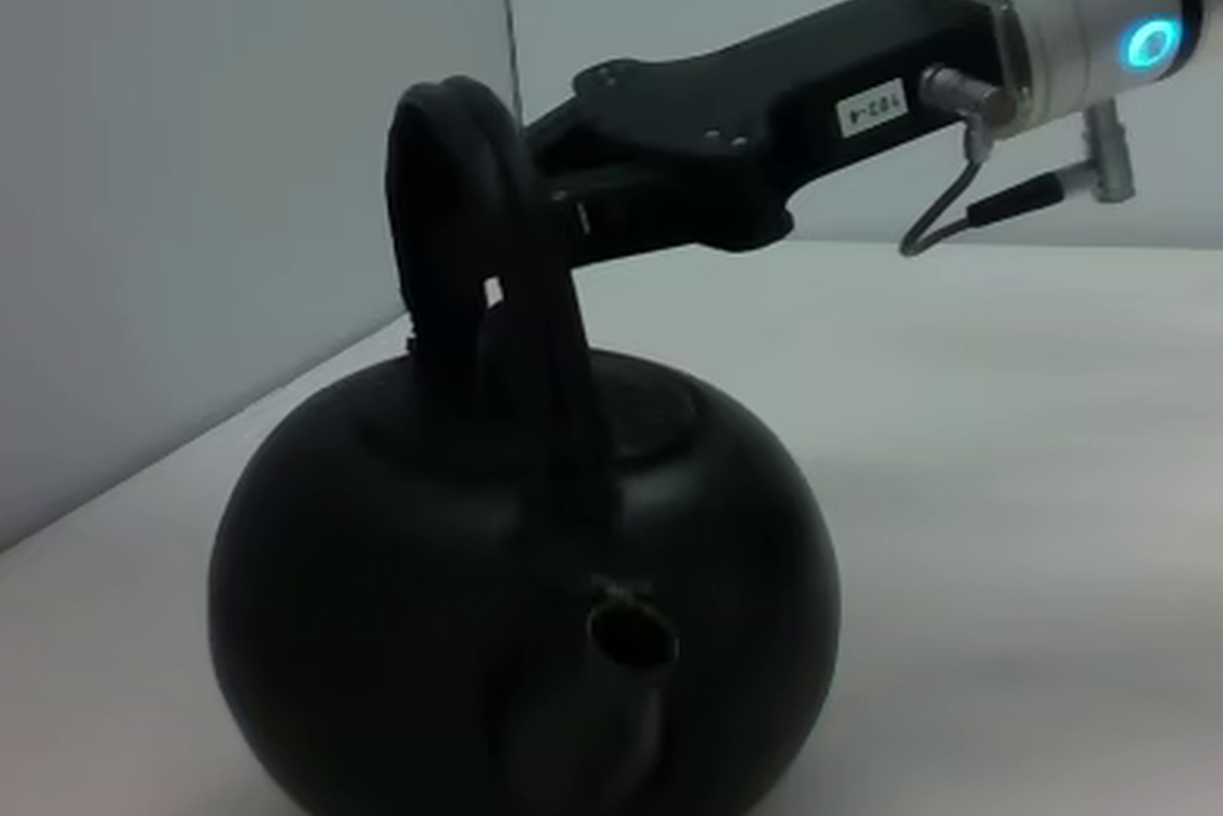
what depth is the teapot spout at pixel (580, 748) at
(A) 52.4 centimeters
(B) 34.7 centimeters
B
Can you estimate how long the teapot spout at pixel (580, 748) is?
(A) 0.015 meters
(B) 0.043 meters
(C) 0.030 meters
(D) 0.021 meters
B
